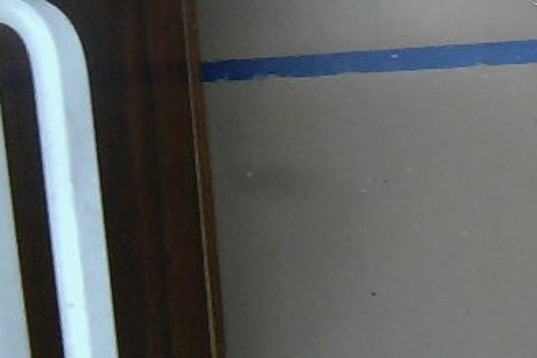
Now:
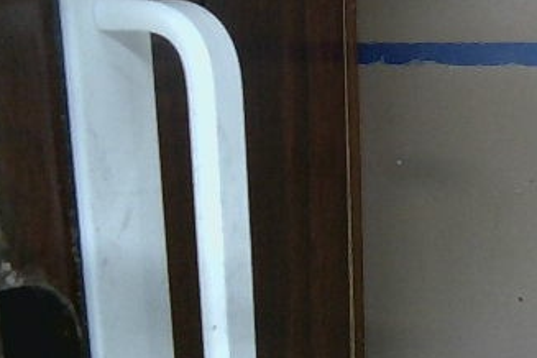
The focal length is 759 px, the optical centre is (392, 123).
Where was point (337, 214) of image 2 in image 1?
[190, 227]
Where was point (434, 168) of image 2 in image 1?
[282, 177]
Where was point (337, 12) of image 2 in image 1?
[178, 31]
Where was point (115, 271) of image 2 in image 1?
out of view
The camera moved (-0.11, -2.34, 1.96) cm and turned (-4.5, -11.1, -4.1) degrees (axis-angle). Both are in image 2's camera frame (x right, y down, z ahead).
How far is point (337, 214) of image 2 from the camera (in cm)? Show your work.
Match in image 1: (190, 227)
Lens distortion: small
Without the rotation = (190, 227) rotated by (4.5, 11.1, 4.1) degrees = (338, 155)
Parallax in y = 155 − 214 = -59 px
Pixels from centre = 155 − 123 = 32 px
Depth = (focal length × move down − pixels from centre × move ahead) ÷ parallax = (759 × (-2.34) − 32 × 1.96) ÷ (-59) = (-1776.06 − 62.72) ÷ (-59) = -1838.78 ÷ (-59) = 31.2 cm
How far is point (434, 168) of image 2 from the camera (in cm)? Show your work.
Match in image 1: (282, 177)
Lens distortion: small
Without the rotation = (282, 177) rotated by (4.5, 11.1, 4.1) degrees = (428, 114)
Parallax in y = 114 − 168 = -54 px
Pixels from centre = 114 − 123 = -9 px
Depth = (focal length × move down − pixels from centre × move ahead) ÷ parallax = (759 × (-2.34) − (-9) × 1.96) ÷ (-54) = (-1776.06 − (-17.64)) ÷ (-54) = -1758.42 ÷ (-54) = 32.6 cm
